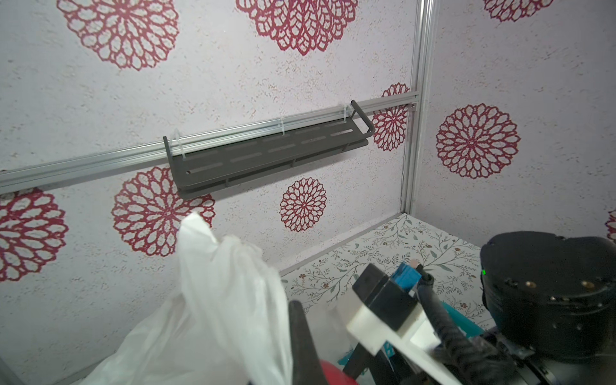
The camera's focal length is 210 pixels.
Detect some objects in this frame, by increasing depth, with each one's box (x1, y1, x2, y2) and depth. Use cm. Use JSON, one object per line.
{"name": "red object", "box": [56, 0, 179, 71], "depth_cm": 38.6}
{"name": "dark gray metal shelf", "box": [163, 100, 375, 199], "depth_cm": 44.0}
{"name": "red object", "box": [112, 167, 215, 257], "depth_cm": 48.2}
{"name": "red object", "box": [236, 0, 357, 56], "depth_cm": 51.1}
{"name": "red object", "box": [436, 104, 520, 179], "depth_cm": 64.1}
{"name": "red object", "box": [279, 177, 327, 232], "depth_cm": 67.8}
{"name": "red object", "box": [372, 82, 410, 151], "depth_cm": 73.9}

